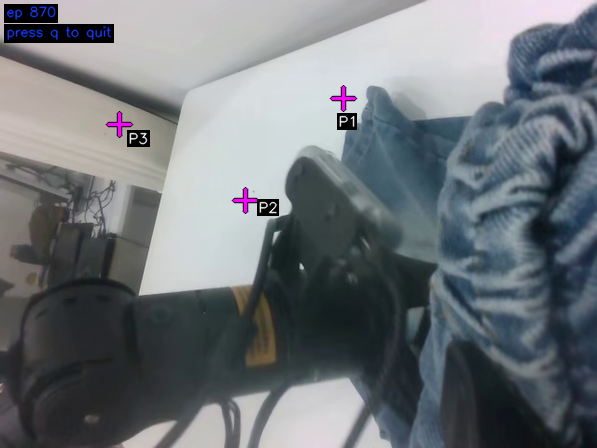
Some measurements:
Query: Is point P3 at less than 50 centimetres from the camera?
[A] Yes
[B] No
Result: [B]
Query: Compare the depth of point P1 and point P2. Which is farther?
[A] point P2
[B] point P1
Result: [A]
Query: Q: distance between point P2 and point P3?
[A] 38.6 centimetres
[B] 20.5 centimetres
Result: [A]
